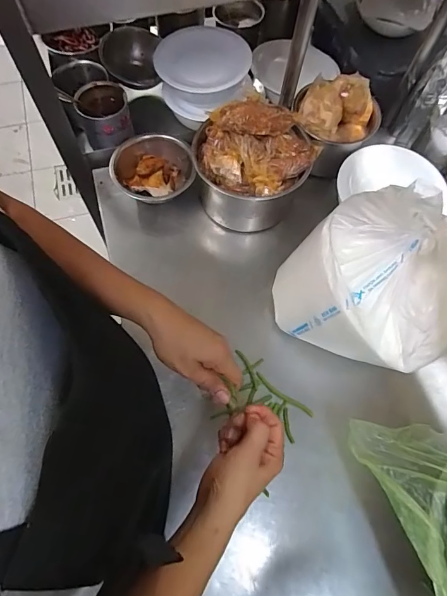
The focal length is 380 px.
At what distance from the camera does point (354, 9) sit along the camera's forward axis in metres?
0.815

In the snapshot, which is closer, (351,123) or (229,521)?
(229,521)

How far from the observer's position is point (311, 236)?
56.0 centimetres

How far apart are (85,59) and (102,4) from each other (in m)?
0.331

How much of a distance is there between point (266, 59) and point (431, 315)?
71.7cm

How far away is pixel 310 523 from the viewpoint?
54.9cm

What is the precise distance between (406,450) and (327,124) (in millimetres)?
518

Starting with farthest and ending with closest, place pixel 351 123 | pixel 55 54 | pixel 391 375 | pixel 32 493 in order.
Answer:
pixel 55 54 > pixel 351 123 > pixel 391 375 > pixel 32 493

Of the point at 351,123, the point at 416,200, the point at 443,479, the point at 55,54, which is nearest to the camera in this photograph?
the point at 443,479

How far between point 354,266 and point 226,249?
0.327 metres

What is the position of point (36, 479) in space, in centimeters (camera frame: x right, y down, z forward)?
(-10.1, 9.8, 21.0)

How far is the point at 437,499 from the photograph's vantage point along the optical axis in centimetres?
43.3

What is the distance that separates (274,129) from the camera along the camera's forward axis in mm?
598

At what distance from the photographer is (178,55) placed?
29.12 inches

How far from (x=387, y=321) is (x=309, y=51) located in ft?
2.344

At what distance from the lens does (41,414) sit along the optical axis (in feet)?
0.767

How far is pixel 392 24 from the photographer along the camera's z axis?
0.776 metres

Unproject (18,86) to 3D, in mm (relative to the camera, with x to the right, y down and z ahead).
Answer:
(-1072, -1106, 1915)

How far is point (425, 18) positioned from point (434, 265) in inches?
24.81

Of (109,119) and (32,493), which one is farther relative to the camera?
(109,119)

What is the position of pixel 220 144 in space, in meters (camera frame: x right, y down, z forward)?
(-0.004, -0.255, 0.622)

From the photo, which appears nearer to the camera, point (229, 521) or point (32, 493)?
point (32, 493)

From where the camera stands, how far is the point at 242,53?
730mm
